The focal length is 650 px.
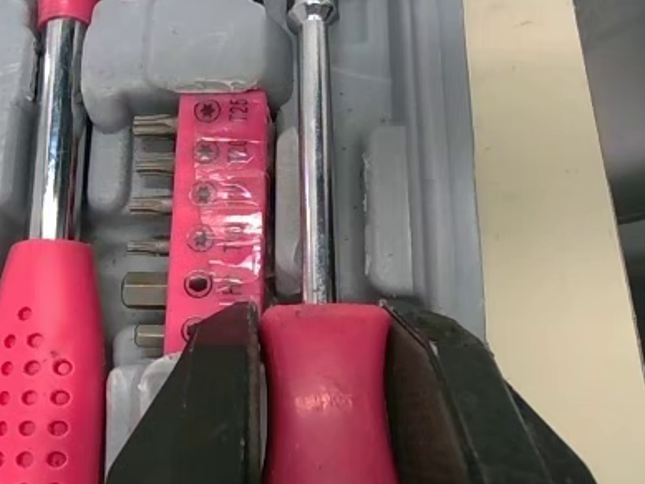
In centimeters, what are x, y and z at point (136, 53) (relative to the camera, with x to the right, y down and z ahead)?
(-3.3, -3.4, 11.5)

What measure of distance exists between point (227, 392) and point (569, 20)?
0.360 ft

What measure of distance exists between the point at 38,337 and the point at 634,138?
22.8 centimetres

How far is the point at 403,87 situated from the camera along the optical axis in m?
0.12

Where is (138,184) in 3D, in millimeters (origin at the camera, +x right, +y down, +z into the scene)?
(-34, -10, 117)

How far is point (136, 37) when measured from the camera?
116 mm

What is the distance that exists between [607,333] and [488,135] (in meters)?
0.04

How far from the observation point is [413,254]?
111 mm

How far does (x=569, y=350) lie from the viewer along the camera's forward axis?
12.1 cm

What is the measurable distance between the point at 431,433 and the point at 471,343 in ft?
0.04

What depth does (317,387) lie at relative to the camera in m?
0.08

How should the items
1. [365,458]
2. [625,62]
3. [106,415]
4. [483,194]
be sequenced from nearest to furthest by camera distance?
1. [365,458]
2. [106,415]
3. [483,194]
4. [625,62]

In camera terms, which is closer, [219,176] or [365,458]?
[365,458]

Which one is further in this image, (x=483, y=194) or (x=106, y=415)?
(x=483, y=194)

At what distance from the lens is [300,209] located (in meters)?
0.11

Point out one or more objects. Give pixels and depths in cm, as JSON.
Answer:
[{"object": "hammer", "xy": [47, 360], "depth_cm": 9.9}, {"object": "driver", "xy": [310, 110], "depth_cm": 11.4}, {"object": "pink bit holder", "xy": [219, 201], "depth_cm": 10.8}]

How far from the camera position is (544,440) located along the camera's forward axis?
6.7cm

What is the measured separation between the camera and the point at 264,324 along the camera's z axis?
0.09 meters
